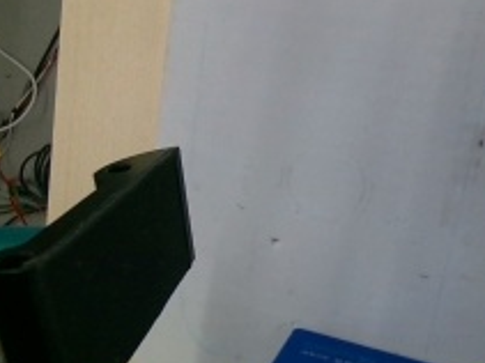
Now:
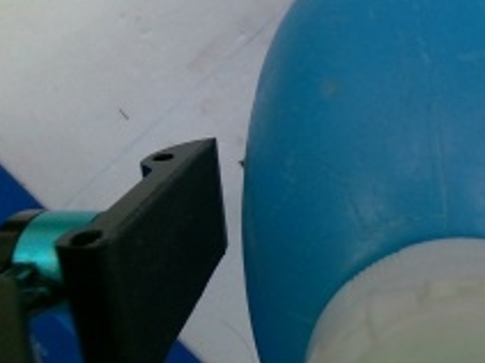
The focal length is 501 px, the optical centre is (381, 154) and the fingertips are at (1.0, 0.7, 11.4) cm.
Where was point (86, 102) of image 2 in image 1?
[400, 283]
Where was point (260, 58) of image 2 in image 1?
[477, 191]
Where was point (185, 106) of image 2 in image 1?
[454, 248]
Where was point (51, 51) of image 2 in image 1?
[365, 268]
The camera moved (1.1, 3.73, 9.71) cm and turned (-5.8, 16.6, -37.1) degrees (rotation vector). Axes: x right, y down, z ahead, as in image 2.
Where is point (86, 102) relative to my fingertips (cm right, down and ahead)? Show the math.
In image 1: (400, 283)
Lens distortion: small
With the camera's turn undone = (400, 283) rotated by (5.8, -16.6, 37.1) degrees = (194, 177)
Parallax in x = 194 − 86 = 108 px
Pixels from centre = 194 − 381 = -187 px
Depth = (focal length × move right − pixels from centre × move ahead) / parallax = (501 × 1.1 − (-187) × 9.71) / 108 = (551.1 − (-1815.77)) / 108 = 2366.87 / 108 = 21.9 cm
Right of the camera = (x − centre x) × depth / focal length = (86 − 381) × 21.9 / 501 = -12.9 cm
Down from the camera = (y − centre y) × depth / focal length = (102 − 154) × 21.9 / 501 = -2.3 cm
Offset = (right, down, depth) − fingertips = (-12.9, -2.3, 21.9) − (1.0, 0.7, 11.4) = (-13.9, -3.0, 10.5) cm
If I closed now, would that point be between the fingertips? no
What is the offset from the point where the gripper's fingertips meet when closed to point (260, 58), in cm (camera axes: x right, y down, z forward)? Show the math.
In image 1: (477, 191)
Lens distortion: small
With the camera's turn undone = (477, 191) rotated by (5.8, -16.6, 37.1) degrees = (315, 148)
Parallax in y = 148 − 58 = 90 px
Pixels from centre = 148 − 154 = -6 px
Depth = (focal length × move down − pixels from centre × move ahead) / parallax = (501 × 3.73 − (-6) × 9.71) / 90 = (1868.73 − (-58.26)) / 90 = 1926.99 / 90 = 21.4 cm
Right of the camera = (x − centre x) × depth / focal length = (260 − 381) × 21.4 / 501 = -5.2 cm
Down from the camera = (y − centre y) × depth / focal length = (58 − 154) × 21.4 / 501 = -4.1 cm
Offset = (right, down, depth) − fingertips = (-5.2, -4.1, 21.4) − (1.0, 0.7, 11.4) = (-6.2, -4.8, 10.0) cm
If I closed now, would that point be between the fingertips? no
